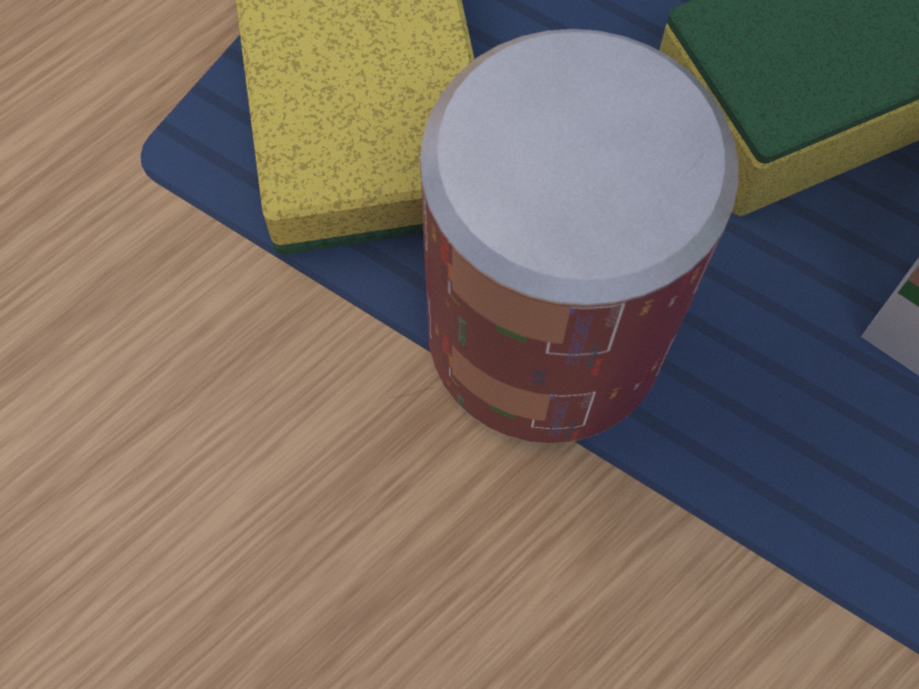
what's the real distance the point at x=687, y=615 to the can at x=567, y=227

13.6 cm

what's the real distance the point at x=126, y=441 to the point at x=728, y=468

18.3 cm

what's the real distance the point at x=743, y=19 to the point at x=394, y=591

20.8 cm

